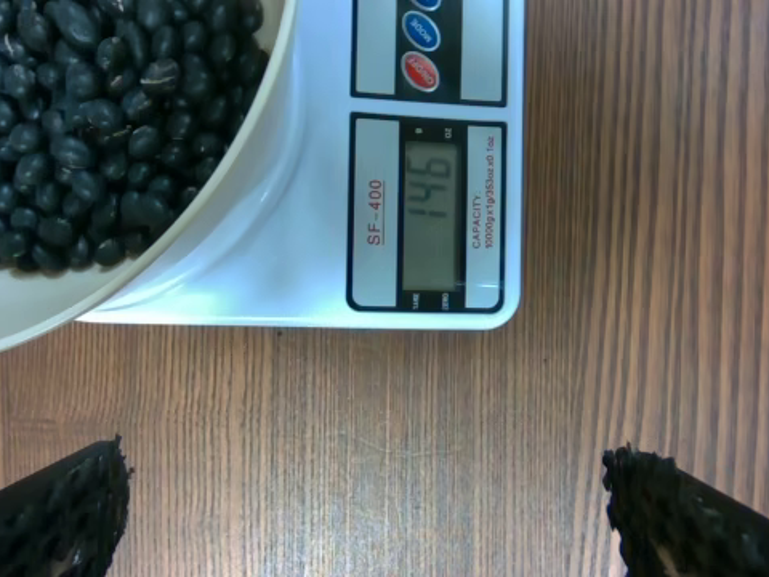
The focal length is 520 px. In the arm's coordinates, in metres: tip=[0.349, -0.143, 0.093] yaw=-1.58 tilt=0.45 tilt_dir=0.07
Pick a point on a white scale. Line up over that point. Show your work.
White scale: pixel (367, 241)
Where the gripper would land: (388, 377)
Gap right in the image ≈ -0.006 m
Gap up in the image ≈ 0.050 m
Image right, in the arm's axes = (cos(yaw), sin(yaw)) = (cos(-1.58), sin(-1.58)) = (-0.009, -1.000)
Image up, in the arm's axes = (-sin(yaw), cos(yaw)) = (1.000, -0.009)
Move = gap right * image right + gap up * image up = -0.006 * (-0.009, -1.000) + 0.050 * (1.000, -0.009) = (0.050, 0.006) m
Goal = tip + move = (0.349, -0.143) + (0.050, 0.006) = (0.399, -0.137) m
Length of the move = sqrt(0.050^2 + 0.006^2) = 0.050 m
Lined up already (within 0.02 m)? 0.050 >= 0.02, so no
